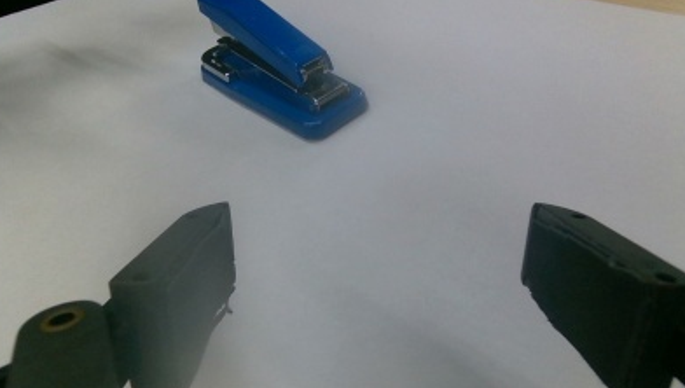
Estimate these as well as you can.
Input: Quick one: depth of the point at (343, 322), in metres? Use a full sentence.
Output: The point at (343, 322) sits 0.144 meters from the camera.
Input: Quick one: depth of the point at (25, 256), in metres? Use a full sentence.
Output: The point at (25, 256) sits 0.184 meters from the camera.
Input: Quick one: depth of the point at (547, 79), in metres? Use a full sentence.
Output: The point at (547, 79) sits 0.238 meters from the camera.
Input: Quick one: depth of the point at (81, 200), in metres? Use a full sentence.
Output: The point at (81, 200) sits 0.207 meters from the camera.
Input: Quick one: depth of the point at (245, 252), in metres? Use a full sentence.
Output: The point at (245, 252) sits 0.171 meters from the camera.
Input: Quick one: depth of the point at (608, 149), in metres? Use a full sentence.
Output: The point at (608, 149) sits 0.191 meters from the camera.
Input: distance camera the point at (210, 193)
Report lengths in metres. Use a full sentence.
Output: The z-distance from the camera to the point at (210, 193) is 0.200 meters.
